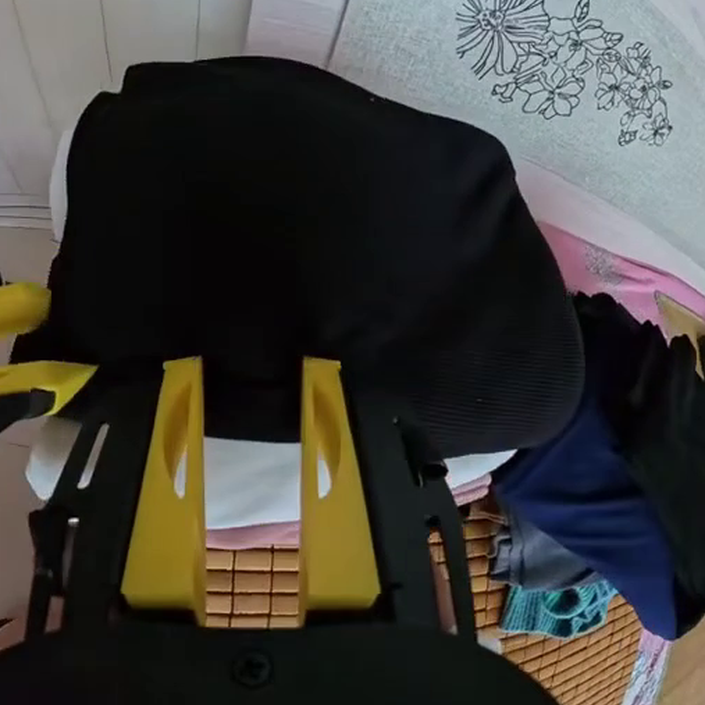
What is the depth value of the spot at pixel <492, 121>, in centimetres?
49.1 cm
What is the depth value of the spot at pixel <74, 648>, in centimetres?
3.5 cm
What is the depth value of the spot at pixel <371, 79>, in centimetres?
42.8 cm
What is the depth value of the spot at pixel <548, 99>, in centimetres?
45.4 cm
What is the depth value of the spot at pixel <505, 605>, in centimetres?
40.6 cm
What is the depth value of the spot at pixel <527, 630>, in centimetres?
39.7 cm
